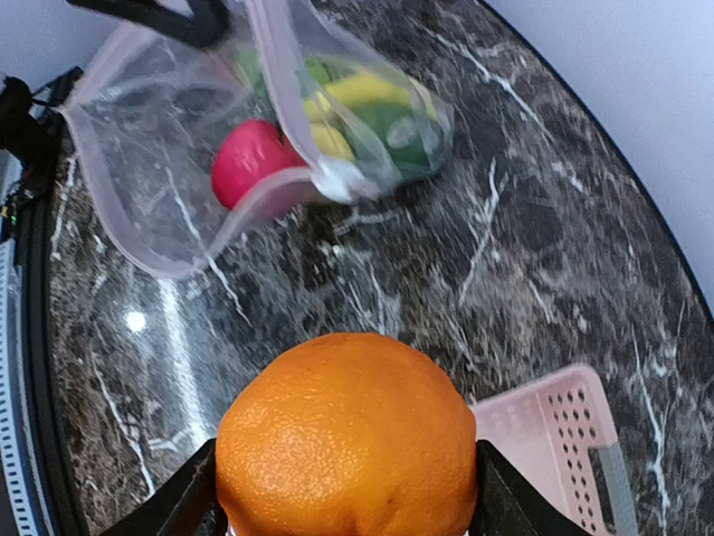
<question>From where this photo was taken, how far away is the spot at (202, 420) in cm? Answer in JSON.</question>
<answer>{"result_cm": 30.3}</answer>
<question>what depth is the spot at (78, 325) at
I need it in cm. Answer in JSON.</question>
<answer>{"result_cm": 33.8}</answer>
<question>What is the distance between the camera and the spot at (136, 302) in cm? Answer in JSON.</question>
<answer>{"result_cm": 34.5}</answer>
<question>camera to the spot at (649, 73) distance pls
I need it in cm. Answer in JSON.</question>
<answer>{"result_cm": 31.1}</answer>
<question>distance from the spot at (198, 308) to the spot at (383, 58) in cm? Answer in JSON.</question>
<answer>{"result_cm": 38.0}</answer>
